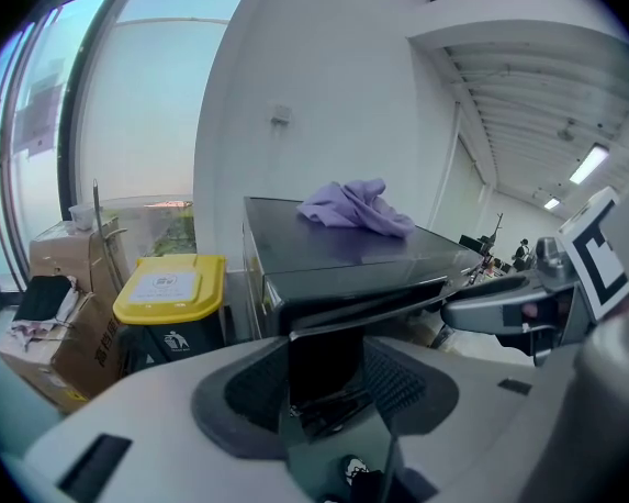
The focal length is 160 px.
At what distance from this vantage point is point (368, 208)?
0.29 meters

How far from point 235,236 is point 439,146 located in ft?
6.92

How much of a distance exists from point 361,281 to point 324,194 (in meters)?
0.24

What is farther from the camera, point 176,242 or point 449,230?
point 449,230

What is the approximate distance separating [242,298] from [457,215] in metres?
3.77

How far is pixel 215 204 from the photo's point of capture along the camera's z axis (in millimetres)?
700

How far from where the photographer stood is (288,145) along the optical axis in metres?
0.75

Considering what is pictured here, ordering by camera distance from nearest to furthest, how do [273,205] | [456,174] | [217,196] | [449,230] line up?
[273,205] < [217,196] < [456,174] < [449,230]

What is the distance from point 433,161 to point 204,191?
198.0 cm

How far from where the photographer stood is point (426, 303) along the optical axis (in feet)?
0.38

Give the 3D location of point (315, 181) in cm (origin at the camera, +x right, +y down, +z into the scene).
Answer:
(0.4, -39.8, 90.1)

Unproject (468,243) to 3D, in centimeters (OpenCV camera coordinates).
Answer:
(255.9, -15.9, 213.0)

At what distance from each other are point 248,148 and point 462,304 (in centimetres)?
88.4

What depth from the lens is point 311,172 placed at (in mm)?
867

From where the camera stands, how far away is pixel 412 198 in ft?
4.61

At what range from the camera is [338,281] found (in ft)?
0.38

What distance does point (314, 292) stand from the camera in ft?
0.34

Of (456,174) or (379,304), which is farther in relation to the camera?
(456,174)

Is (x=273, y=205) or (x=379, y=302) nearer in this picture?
(x=379, y=302)

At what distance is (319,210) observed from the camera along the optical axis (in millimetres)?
300

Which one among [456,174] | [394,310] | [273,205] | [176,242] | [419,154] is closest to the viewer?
[394,310]

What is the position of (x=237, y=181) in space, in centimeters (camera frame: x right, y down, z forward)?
(-36.2, -32.8, 71.2)

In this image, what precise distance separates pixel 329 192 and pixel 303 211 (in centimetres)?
6.3
